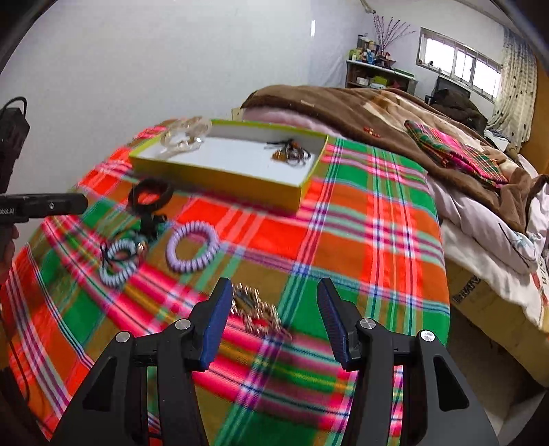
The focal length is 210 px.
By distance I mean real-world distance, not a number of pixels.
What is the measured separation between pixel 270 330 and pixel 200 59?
1219 millimetres

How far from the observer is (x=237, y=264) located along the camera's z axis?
6.84 inches

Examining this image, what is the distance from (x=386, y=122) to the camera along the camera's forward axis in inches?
22.01

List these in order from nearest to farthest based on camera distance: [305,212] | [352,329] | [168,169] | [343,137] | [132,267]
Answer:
[352,329] < [132,267] < [305,212] < [168,169] < [343,137]

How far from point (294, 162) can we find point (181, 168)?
0.149 m

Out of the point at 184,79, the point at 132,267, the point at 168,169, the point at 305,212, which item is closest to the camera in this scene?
the point at 132,267

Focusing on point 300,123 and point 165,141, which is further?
point 300,123

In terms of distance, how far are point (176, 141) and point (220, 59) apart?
98.4 centimetres

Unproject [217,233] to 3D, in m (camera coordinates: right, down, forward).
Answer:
(-0.051, 0.003, 0.189)

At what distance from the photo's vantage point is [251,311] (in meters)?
0.146

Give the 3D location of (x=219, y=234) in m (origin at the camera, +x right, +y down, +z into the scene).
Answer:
(-0.050, 0.004, 0.195)

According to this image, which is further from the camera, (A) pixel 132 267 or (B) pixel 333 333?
(A) pixel 132 267

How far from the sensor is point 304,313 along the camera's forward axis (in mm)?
144

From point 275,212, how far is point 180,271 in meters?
0.109

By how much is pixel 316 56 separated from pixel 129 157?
1.819 meters

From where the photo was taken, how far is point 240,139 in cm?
33.8

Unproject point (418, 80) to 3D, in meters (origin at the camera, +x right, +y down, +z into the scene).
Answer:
(1.621, -1.667, 1.472)

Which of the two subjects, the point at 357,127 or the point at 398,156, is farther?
the point at 357,127

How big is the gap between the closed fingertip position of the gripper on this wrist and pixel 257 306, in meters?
0.030

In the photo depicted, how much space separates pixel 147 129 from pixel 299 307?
529 millimetres

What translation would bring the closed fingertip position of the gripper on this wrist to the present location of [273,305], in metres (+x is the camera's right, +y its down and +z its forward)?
(-0.001, 0.019, 0.020)

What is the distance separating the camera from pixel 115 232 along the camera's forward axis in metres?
0.196

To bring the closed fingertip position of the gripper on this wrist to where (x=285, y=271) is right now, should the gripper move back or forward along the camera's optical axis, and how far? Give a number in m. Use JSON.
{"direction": "forward", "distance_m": 0.039}

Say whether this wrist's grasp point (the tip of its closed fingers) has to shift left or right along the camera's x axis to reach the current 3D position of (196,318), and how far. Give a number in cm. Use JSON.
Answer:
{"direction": "left", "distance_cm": 3.3}

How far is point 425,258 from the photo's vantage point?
171 millimetres

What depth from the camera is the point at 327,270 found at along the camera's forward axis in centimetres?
16.7

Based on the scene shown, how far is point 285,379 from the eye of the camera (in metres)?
0.112
